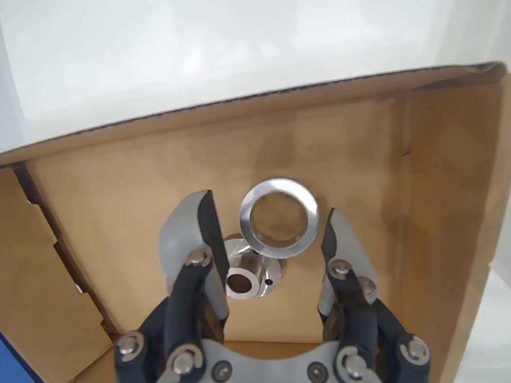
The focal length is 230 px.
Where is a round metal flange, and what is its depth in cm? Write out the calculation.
Pixel: (282, 185)
Edge pixels: (279, 178), (279, 258)
Apparent span = 258 - 178 = 80 px
True span: about 5.2 cm
Distance = focal length * true span / apparent span = 230 * 5.2 / 80 = 14.9 cm
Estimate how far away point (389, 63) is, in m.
0.115
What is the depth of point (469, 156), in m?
0.086
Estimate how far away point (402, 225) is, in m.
0.150
